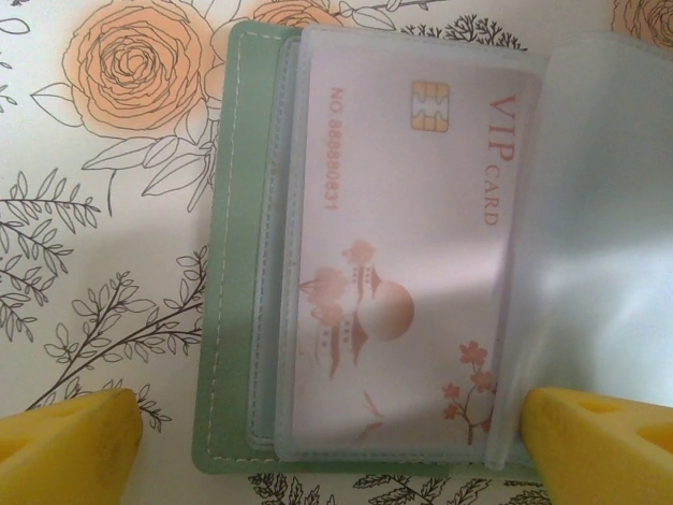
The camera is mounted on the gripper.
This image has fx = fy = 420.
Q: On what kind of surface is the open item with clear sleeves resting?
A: It is resting on a white surface decorated with flowers and leafy branches.
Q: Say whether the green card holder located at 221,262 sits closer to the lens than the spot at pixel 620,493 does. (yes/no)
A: no
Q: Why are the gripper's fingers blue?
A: The gripper's fingers are not blue; they are yellow.
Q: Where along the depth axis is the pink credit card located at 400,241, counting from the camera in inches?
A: Somewhere near 3.6 inches.
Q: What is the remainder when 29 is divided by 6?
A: The remainder is 5.
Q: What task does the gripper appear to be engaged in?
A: The gripper appears to be handling a card in an open card holder, either inserting it or removing it.
